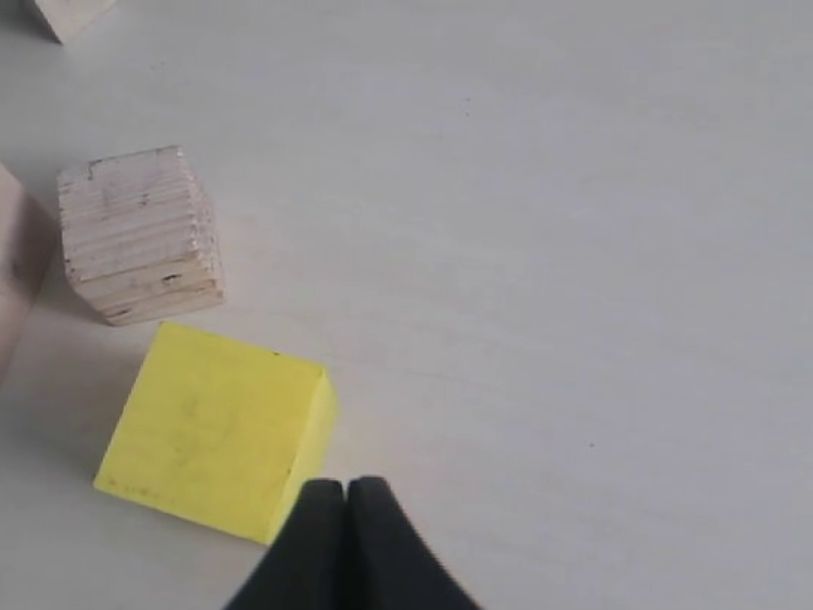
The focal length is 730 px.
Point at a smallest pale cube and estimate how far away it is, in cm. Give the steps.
Position in the image: (137, 222)
Edges: (123, 157), (153, 318)
Size in the image = sqrt((153 - 123)^2 + (318 - 157)^2) = 164 px
Physical size ≈ 6.7 cm
Depth = focal length * physical size / size in the image = 730 * 6.7 / 164 = 29.8 cm
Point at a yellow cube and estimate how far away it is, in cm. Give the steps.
Position in the image: (224, 428)
Edges: (193, 519), (249, 345)
Size in the image = sqrt((249 - 193)^2 + (519 - 345)^2) = 183 px
Physical size ≈ 5.8 cm
Depth = focal length * physical size / size in the image = 730 * 5.8 / 183 = 23.1 cm
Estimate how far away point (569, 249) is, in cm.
31.1
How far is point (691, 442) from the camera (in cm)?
28.2
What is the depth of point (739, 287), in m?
0.301
